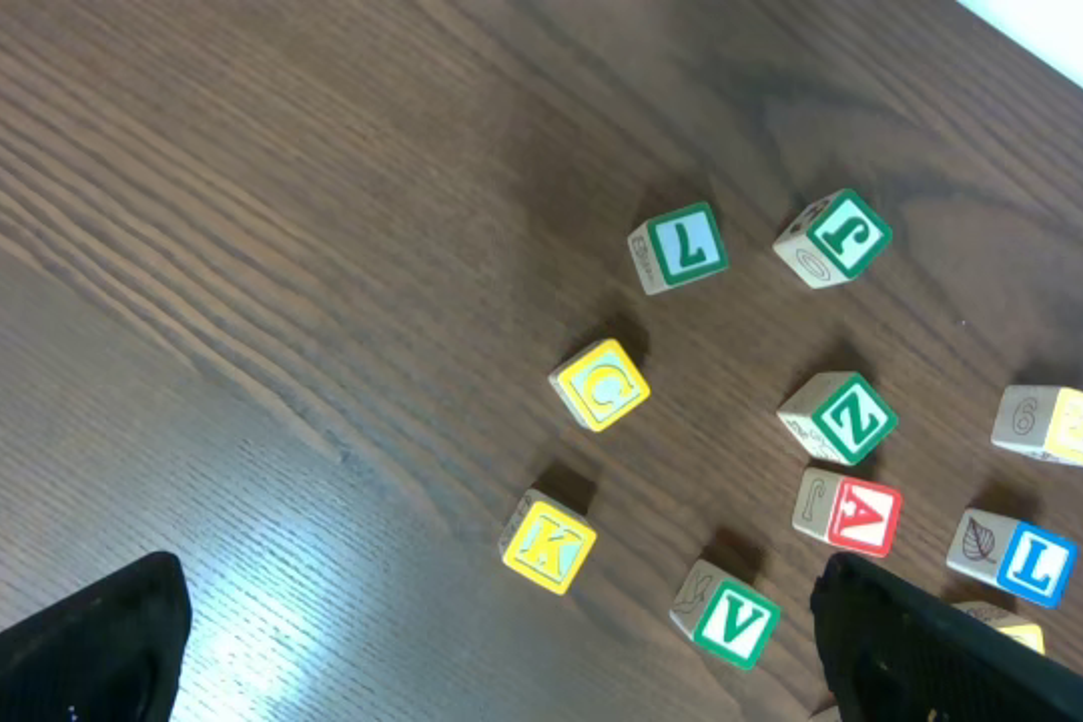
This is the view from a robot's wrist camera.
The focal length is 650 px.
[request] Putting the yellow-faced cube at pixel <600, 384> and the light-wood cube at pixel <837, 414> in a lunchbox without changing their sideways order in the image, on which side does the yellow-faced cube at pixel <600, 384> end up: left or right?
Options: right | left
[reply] left
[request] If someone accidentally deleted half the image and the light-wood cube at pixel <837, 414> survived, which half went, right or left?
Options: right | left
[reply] left
